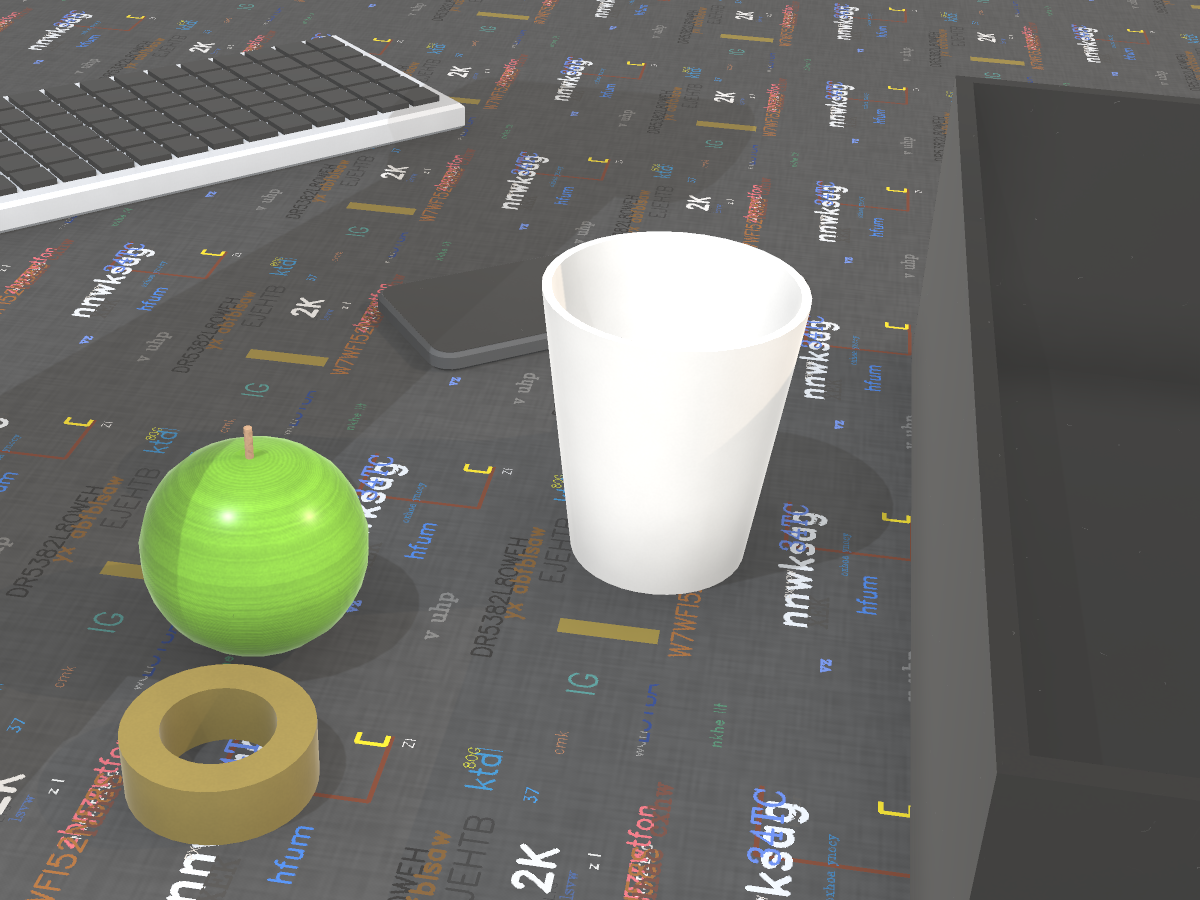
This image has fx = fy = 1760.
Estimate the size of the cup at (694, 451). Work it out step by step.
Real span ≈ 11.9 cm
Edges: (670, 232), (709, 586)
Span in the image = √((709 − 670)² + (586 − 232)²) = 356 px
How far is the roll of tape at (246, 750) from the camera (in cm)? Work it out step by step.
Real span ≈ 5.2 cm
Edges: (121, 766), (317, 742)
Span in the image = √((317 − 121)² + (766 − 742)²) = 197 px
Distance from the camera = focal length × real span ÷ span in the image = 1760 × 5.2 ÷ 197 = 46.5 cm
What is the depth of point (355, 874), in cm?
46.6
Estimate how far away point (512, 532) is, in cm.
60.6
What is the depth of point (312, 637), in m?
0.53
